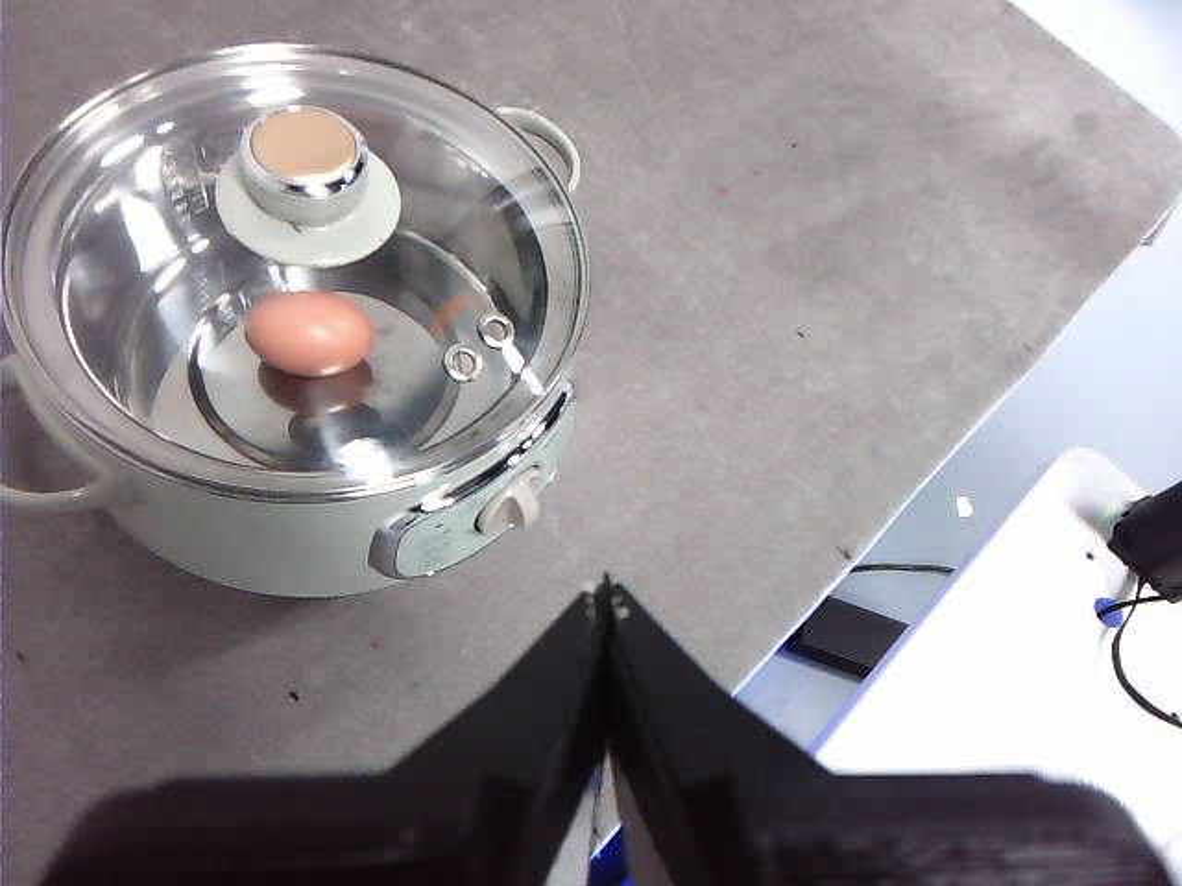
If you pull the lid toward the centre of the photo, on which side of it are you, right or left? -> Right
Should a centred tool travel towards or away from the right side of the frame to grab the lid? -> Away from
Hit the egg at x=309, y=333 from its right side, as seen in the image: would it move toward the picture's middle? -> No
